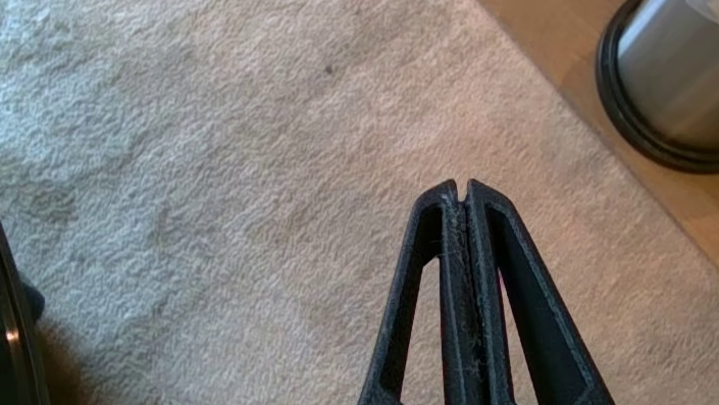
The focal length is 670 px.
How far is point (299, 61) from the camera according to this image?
775 mm

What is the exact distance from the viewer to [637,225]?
707 mm

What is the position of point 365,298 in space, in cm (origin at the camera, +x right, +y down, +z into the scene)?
(0.7, 10.3, 70.1)

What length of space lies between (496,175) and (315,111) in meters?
0.214

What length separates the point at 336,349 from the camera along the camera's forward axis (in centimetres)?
68.8

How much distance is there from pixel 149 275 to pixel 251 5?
331mm

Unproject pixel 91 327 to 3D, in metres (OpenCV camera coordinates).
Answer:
(-0.279, 0.133, 0.709)

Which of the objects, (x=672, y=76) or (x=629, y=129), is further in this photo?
(x=629, y=129)

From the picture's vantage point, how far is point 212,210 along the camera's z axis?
0.734 m

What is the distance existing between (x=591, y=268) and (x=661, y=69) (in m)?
0.216

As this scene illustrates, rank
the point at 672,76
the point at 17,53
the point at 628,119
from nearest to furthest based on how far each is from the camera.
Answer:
the point at 672,76 < the point at 628,119 < the point at 17,53

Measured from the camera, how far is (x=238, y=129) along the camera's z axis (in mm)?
757

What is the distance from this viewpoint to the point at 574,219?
0.713 meters

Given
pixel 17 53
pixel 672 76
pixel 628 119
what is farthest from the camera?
pixel 17 53

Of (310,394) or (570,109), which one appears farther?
(570,109)

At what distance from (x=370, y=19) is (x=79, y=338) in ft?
1.555

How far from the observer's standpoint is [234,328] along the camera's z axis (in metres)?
0.700

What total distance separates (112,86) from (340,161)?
27.3cm

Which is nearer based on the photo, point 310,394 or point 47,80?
point 310,394

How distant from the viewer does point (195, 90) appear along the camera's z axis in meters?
0.772

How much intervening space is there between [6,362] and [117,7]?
62.2 centimetres

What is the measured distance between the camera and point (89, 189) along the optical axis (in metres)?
0.748

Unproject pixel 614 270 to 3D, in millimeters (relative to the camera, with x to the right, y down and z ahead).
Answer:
(275, 74, 696)
